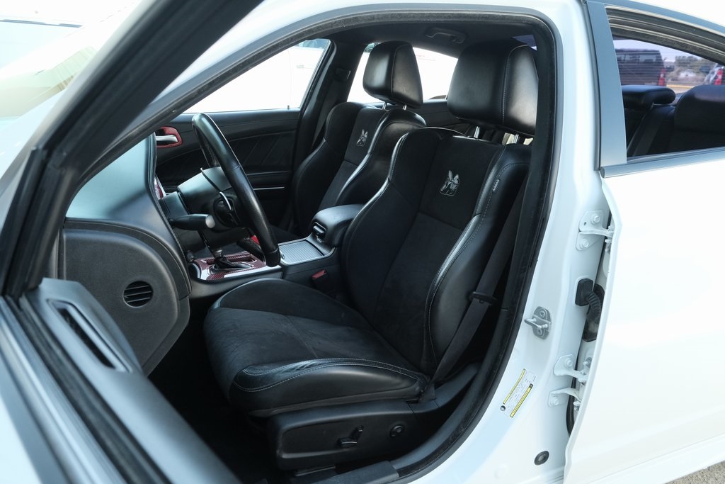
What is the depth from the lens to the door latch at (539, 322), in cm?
107.9
